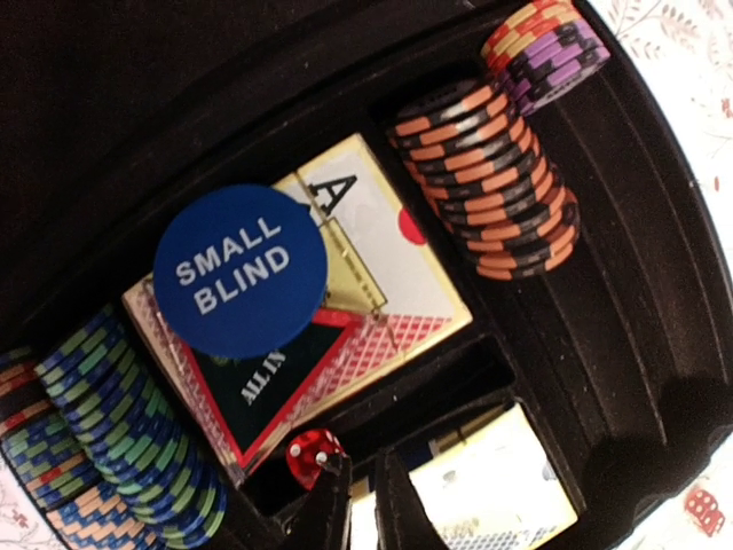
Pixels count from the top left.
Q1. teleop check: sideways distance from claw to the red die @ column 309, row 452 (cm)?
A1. 1.7 centimetres left

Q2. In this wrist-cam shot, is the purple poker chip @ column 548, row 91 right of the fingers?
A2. yes

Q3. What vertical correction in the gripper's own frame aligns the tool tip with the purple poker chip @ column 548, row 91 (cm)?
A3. 9.2 centimetres up

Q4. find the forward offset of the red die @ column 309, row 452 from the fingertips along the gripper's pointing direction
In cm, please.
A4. 1.6 centimetres

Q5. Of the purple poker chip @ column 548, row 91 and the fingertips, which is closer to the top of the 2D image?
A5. the purple poker chip @ column 548, row 91

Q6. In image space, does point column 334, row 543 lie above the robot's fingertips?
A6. no

